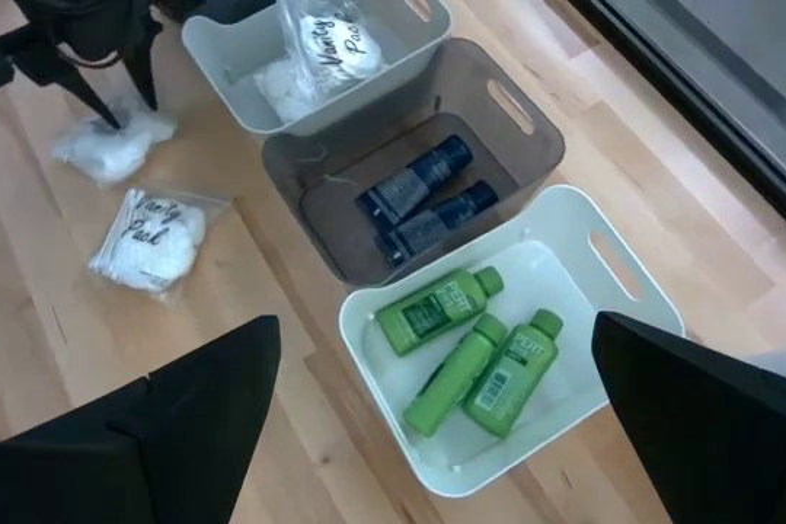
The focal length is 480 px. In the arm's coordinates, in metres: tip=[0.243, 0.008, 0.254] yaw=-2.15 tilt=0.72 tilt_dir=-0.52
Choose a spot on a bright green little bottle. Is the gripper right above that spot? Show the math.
Bright green little bottle: pixel (451, 380)
Going straight down, the gripper lands at: (434, 404)
Offset right in the picture ≈ 0.012 m
Offset up in the picture ≈ 0.016 m
Picture right, in the arm's axes = (cos(yaw), sin(yaw)) = (cos(-2.15), sin(-2.15)) = (-0.547, -0.837)
Picture up, in the arm's axes = (-sin(yaw), cos(yaw)) = (0.837, -0.547)
Move = offset right × picture right + offset up × picture up = 0.012 × (-0.547, -0.837) + 0.016 × (0.837, -0.547) = (0.007, -0.019) m
Target = tip + move = (0.243, 0.008) + (0.007, -0.019) = (0.250, -0.011) m
Distance to move = √(0.007² + (-0.019)²) = 0.02025 m
Lined up (within 0.02 m)? 0.02025 ≥ 0.02, so no
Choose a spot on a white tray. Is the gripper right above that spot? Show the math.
White tray: pixel (558, 275)
Going straight down, the gripper lands at: (434, 404)
Offset right in the picture ≈ 0.104 m
Offset up in the picture ≈ 0.105 m
Picture right, in the arm's axes = (cos(yaw), sin(yaw)) = (cos(-2.15), sin(-2.15)) = (-0.547, -0.837)
Picture up, in the arm's axes = (-sin(yaw), cos(yaw)) = (0.837, -0.547)
Move = offset right × picture right + offset up × picture up = 0.104 × (-0.547, -0.837) + 0.105 × (0.837, -0.547) = (0.031, -0.144) m
Target = tip + move = (0.243, 0.008) + (0.031, -0.144) = (0.274, -0.136) m
Distance to move = √(0.031² + (-0.144)²) = 0.147 m
Lined up (within 0.02 m)? 0.147 ≥ 0.02, so no
